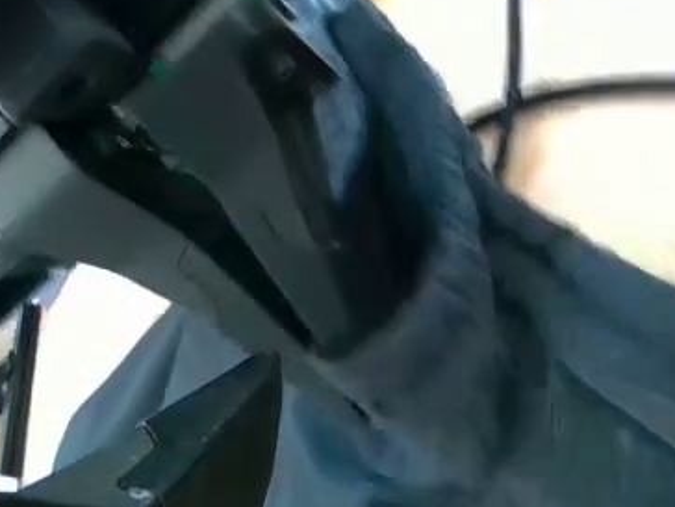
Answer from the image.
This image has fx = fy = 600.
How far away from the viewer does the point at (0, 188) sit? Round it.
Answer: 11 centimetres.
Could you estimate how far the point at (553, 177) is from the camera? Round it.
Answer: 19 centimetres.
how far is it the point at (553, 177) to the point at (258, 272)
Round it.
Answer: 11 centimetres.
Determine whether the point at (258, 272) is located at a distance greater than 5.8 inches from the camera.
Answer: No.
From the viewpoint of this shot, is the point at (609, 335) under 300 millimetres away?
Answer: Yes.
